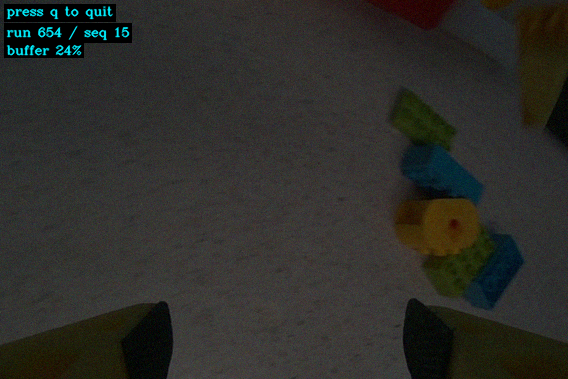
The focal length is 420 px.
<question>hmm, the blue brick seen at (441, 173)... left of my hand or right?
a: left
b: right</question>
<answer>b</answer>
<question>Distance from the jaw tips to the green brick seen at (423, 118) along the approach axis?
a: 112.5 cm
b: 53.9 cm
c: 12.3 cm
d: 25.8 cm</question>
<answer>d</answer>
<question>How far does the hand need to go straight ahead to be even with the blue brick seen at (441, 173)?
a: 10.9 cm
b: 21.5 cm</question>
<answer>b</answer>
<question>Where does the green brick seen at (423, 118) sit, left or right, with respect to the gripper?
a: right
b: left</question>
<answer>a</answer>
